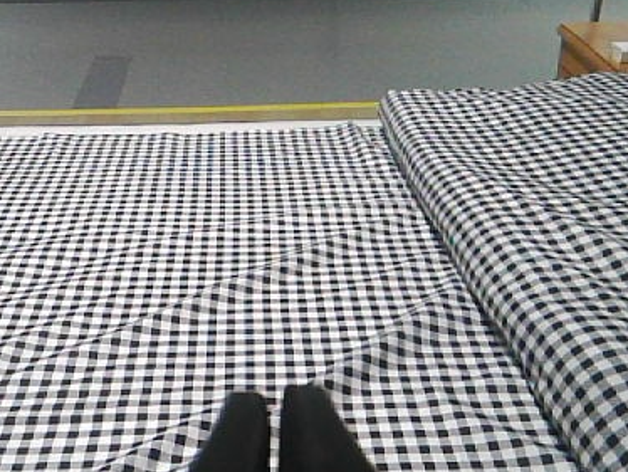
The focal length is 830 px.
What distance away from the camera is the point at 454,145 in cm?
121.6

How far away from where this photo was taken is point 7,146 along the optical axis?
4.592ft

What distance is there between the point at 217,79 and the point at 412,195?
92.43 inches

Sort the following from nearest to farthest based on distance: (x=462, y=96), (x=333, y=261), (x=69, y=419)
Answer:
(x=69, y=419)
(x=333, y=261)
(x=462, y=96)

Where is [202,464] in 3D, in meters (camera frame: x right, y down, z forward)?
(-0.012, 0.025, 0.091)

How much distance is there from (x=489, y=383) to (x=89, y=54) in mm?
3268

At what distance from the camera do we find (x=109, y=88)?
3.334m

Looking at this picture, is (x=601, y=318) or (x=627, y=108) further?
(x=627, y=108)

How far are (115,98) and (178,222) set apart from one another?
2.211 metres

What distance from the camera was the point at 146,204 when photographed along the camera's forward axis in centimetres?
119.7

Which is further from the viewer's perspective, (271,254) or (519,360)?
(271,254)

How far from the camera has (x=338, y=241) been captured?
1092 millimetres

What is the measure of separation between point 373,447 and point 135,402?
0.235m

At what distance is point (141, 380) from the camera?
834mm

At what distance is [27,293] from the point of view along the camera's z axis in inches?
38.66

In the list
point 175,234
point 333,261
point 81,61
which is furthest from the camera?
point 81,61

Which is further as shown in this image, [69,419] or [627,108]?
[627,108]

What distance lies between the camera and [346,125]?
149.0cm

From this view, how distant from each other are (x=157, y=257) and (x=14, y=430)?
1.111 ft

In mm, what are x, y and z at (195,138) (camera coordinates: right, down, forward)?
(-205, -169, 1430)

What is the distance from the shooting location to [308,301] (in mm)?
964

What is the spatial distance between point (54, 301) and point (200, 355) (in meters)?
0.213

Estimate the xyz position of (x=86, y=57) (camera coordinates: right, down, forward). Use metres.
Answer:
(-1.021, -0.799, 3.697)
